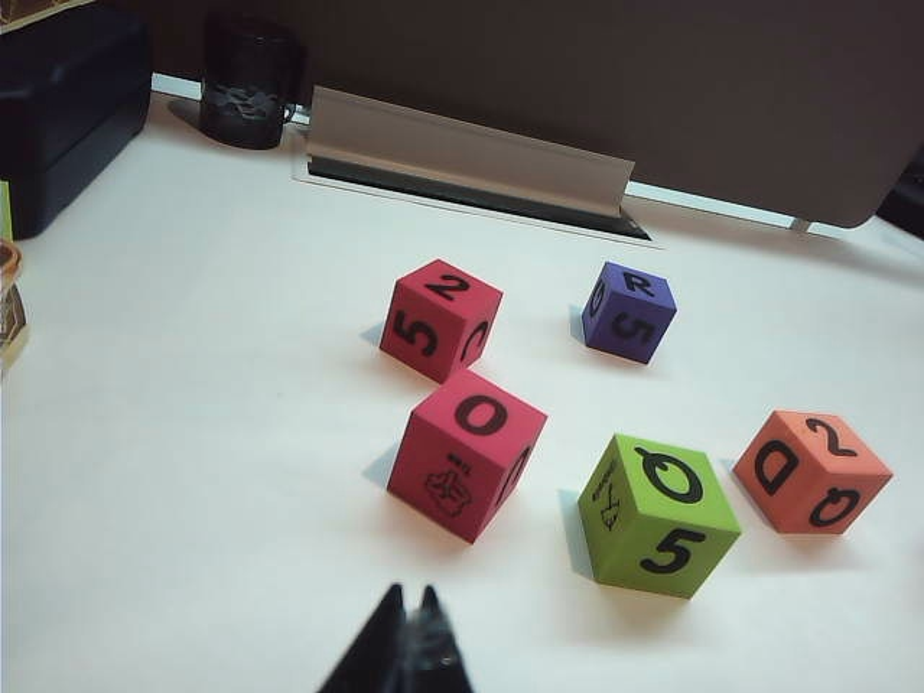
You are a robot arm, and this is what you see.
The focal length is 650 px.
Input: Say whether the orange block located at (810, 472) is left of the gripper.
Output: No
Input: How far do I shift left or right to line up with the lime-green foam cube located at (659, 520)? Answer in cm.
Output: 8.8 cm to the right
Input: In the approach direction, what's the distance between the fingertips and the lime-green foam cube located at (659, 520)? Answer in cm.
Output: 14.9 cm
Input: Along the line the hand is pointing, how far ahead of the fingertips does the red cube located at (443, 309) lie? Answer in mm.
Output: 276 mm
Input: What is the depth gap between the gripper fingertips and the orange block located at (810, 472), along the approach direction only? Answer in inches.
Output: 8.7 in
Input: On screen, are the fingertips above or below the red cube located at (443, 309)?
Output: Below
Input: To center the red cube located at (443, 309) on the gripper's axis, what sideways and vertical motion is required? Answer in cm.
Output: 1.1 cm to the left, 8.4 cm down
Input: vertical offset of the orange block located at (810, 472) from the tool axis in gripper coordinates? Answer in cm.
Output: 15.5 cm down
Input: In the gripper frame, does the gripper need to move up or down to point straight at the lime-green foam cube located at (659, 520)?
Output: Down
